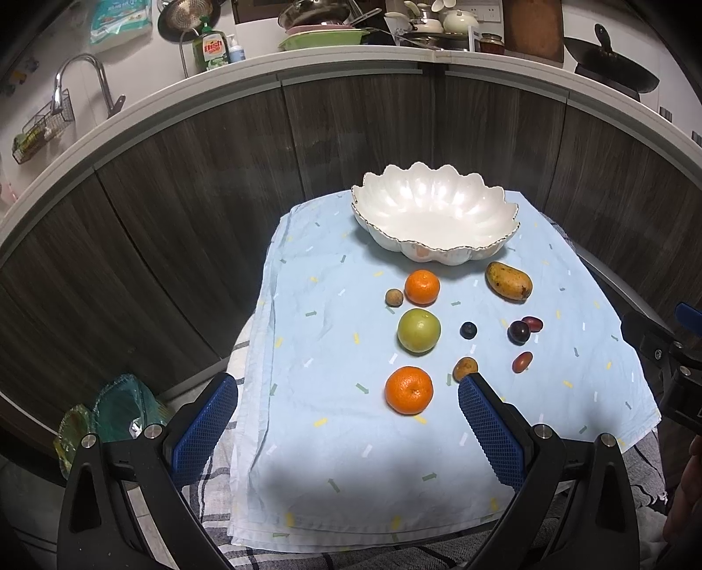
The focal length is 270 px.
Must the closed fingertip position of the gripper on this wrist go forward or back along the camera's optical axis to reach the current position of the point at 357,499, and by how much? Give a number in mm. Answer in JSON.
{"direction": "forward", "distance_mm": 63}

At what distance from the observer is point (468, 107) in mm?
513

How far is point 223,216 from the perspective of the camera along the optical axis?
0.509 m

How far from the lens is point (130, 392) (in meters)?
0.524

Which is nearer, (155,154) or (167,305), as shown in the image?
(155,154)

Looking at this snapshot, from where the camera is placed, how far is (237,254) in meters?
0.582

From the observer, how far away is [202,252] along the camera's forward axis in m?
0.526

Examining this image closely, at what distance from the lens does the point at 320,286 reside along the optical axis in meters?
0.374

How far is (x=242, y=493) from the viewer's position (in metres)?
0.192

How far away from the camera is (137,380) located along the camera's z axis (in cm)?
54.4

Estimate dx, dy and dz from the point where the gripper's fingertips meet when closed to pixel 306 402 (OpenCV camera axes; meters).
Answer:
(-0.044, 0.074, 0.135)

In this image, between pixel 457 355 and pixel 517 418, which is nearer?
pixel 517 418

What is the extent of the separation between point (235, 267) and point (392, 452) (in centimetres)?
53.6

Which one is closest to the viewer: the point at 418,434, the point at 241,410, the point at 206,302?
the point at 418,434

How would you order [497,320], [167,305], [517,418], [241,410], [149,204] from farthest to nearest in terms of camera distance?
[167,305], [149,204], [497,320], [241,410], [517,418]

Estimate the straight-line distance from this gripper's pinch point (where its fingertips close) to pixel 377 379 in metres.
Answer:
0.159

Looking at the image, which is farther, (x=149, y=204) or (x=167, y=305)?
(x=167, y=305)

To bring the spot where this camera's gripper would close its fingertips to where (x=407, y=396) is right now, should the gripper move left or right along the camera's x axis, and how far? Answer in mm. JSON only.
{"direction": "right", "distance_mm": 54}

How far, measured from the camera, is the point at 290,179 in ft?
1.781

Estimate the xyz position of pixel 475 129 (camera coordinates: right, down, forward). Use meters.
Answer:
(0.331, -0.438, 0.541)

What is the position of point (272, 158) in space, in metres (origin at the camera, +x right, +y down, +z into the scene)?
(-0.156, -0.288, 0.490)

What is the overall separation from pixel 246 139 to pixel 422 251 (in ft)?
1.305

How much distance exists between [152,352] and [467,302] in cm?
73.8

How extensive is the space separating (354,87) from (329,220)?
33.1 centimetres

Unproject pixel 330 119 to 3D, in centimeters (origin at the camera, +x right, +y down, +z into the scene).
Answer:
(-3.8, -39.3, 49.7)

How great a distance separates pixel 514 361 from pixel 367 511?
0.223 metres

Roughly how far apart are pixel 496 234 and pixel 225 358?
0.779 m
